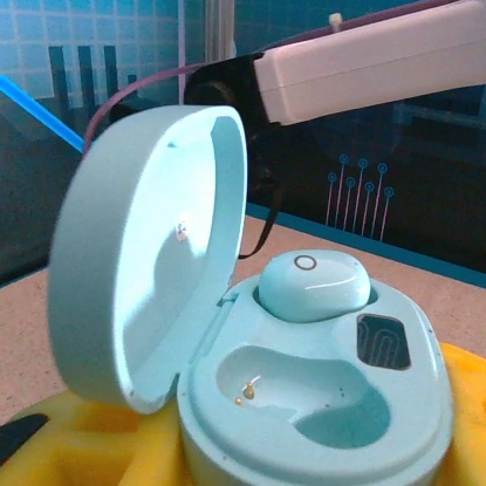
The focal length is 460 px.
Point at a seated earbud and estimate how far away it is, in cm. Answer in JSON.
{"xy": [306, 286], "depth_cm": 8.0}
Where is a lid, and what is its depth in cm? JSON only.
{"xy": [144, 251], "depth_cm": 6.6}
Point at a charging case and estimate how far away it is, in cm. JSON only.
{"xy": [340, 401], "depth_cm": 6.3}
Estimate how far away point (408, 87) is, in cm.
31.6
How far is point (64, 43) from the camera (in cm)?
61.3
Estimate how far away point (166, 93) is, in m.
0.80
